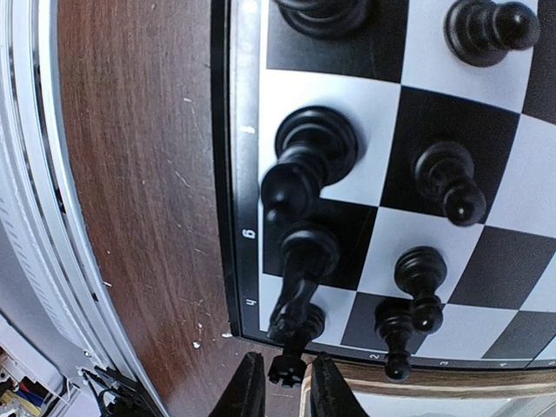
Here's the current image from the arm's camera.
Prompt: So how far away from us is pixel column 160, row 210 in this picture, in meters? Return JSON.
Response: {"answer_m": 0.117}

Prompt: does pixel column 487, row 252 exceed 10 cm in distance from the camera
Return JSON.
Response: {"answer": false}

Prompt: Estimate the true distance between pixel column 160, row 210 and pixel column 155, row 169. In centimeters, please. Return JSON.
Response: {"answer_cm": 1.9}

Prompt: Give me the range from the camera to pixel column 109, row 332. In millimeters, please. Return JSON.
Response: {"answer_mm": 205}

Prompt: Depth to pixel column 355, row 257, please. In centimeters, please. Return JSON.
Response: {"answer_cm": 8.4}

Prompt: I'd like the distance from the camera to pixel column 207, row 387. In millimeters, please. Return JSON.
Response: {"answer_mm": 200}

